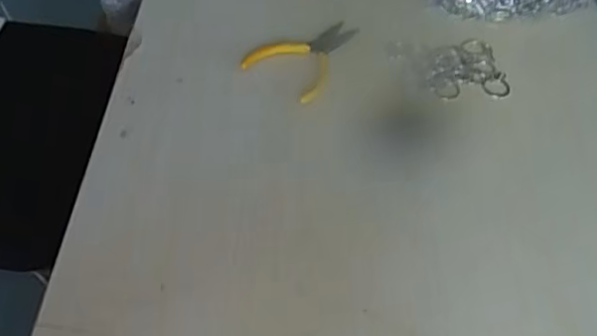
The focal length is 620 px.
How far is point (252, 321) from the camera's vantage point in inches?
15.47

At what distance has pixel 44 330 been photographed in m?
0.381

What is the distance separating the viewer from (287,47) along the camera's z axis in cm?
55.7

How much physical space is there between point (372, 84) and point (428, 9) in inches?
5.51

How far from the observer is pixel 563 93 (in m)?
0.549

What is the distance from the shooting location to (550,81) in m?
0.553

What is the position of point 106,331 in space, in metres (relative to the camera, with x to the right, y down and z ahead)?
(-0.117, 0.099, 0.383)

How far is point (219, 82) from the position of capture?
523 millimetres

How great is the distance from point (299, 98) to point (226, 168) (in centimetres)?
9.0

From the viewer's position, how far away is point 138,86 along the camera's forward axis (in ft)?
1.733

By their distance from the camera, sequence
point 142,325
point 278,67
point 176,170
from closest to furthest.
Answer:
point 142,325, point 176,170, point 278,67

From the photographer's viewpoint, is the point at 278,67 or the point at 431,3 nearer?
the point at 278,67

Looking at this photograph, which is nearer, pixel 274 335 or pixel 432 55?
pixel 274 335

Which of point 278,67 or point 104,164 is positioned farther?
point 278,67

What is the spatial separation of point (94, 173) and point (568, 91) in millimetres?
406

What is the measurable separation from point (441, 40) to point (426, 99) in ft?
0.284

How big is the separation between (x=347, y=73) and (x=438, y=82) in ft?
0.263

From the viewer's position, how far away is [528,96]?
21.35 inches

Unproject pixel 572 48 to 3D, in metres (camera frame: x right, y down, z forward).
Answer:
(0.253, -0.110, 0.574)

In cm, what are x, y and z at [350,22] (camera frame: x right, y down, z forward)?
(5.0, -14.1, 59.8)

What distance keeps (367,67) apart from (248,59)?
0.107 m

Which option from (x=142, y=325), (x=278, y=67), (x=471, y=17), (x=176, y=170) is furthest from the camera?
(x=471, y=17)

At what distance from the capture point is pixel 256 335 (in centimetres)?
38.7
